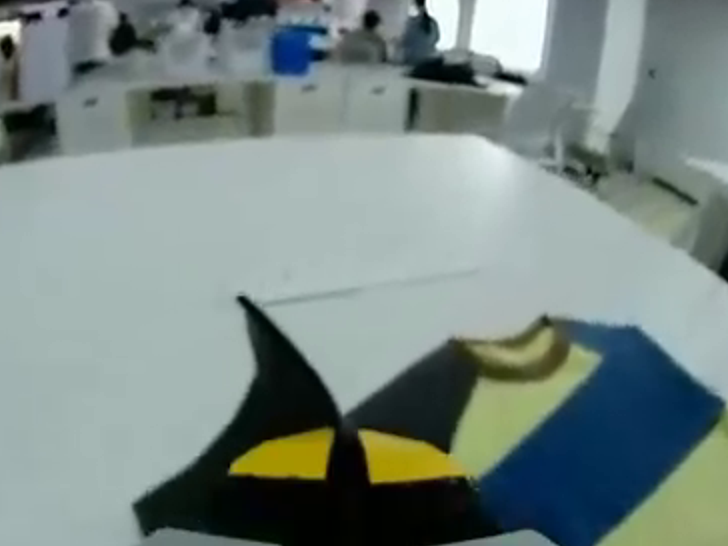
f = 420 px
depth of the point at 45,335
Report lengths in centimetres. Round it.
It's about 31 centimetres away.
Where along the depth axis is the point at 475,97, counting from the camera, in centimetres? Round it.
Around 248 centimetres.
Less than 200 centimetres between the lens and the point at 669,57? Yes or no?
No
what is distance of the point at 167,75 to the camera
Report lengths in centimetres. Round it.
Somewhere near 182 centimetres.
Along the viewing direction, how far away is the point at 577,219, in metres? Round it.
About 0.66 metres from the camera.
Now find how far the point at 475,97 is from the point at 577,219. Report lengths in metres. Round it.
Best guess: 2.12 metres.
